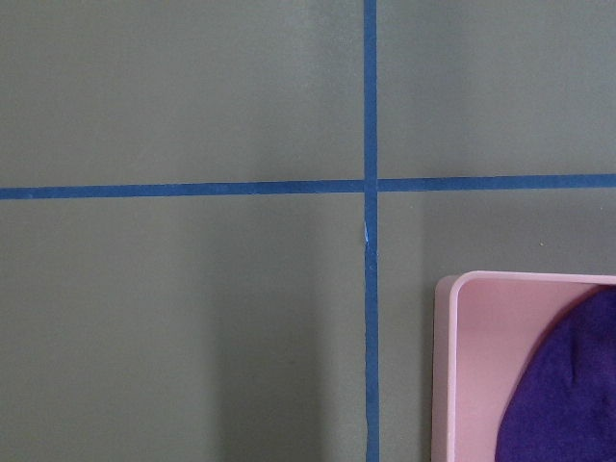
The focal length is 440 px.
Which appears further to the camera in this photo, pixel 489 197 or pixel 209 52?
pixel 209 52

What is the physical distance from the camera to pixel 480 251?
34.3 cm

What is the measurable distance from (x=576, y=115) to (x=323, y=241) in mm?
215

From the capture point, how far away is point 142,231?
0.371m

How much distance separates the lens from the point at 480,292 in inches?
13.36

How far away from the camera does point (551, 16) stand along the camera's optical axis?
34.0 centimetres

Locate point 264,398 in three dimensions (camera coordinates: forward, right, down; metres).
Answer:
(0.358, -0.036, 0.137)

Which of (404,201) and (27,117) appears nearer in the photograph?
(404,201)

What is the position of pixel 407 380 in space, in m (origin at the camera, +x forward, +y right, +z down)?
(0.347, 0.078, 0.118)

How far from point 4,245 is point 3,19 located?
0.652 ft

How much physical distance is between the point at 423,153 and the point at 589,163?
0.123 meters

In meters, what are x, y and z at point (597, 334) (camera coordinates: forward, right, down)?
(0.318, 0.208, 0.076)

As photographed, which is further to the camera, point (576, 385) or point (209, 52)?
point (209, 52)

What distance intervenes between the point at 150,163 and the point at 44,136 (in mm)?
99

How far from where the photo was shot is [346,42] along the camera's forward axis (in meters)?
0.356

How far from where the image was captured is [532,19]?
0.341m

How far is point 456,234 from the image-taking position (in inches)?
13.58

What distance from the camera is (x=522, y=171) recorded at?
13.41 inches

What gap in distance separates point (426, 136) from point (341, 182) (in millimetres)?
76

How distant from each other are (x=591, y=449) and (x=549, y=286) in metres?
0.118

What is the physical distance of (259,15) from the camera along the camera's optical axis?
364 mm
